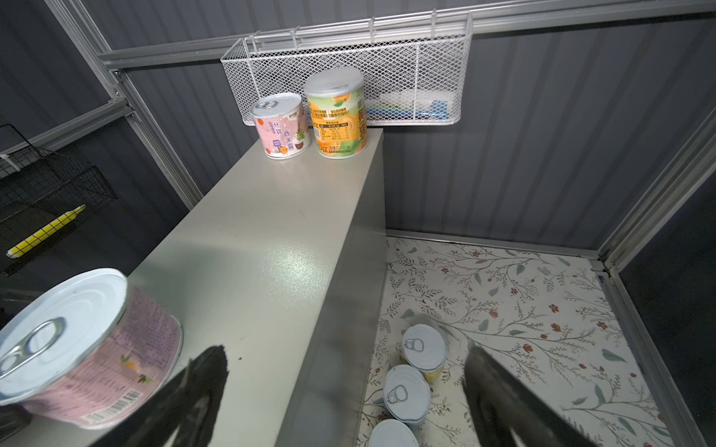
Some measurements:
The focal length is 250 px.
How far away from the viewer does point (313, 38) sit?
45.2 centimetres
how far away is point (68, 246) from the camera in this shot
59.3 centimetres
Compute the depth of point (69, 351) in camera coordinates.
13.6 centimetres
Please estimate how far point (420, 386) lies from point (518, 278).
34.1 centimetres
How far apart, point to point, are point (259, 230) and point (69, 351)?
15.9 centimetres
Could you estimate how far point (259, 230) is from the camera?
27.4 centimetres
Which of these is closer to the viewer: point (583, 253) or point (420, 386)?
Point (420, 386)
